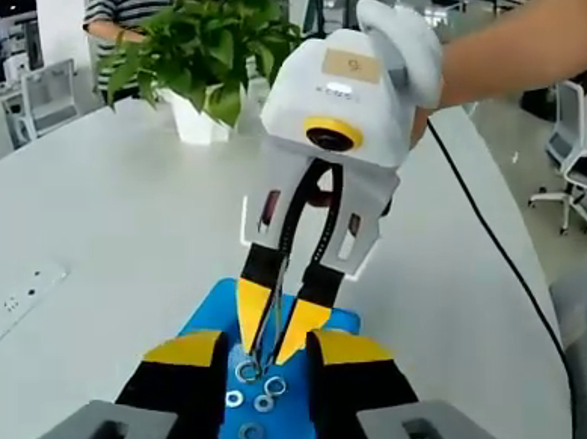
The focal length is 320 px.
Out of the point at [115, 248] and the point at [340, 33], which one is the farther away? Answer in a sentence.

The more distant is the point at [115, 248].

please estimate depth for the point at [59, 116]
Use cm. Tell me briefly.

Depth: 178.0 cm.

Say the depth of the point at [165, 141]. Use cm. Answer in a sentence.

I'd say 64.8 cm.

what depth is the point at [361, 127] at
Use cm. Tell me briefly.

Looks like 12.4 cm.

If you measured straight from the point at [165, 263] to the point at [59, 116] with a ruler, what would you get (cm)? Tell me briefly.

Approximately 224.6 cm.

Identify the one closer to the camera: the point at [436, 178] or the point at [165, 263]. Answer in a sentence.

The nearer one is the point at [165, 263].

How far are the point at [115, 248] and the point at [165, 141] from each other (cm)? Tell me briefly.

About 36.1 cm apart.

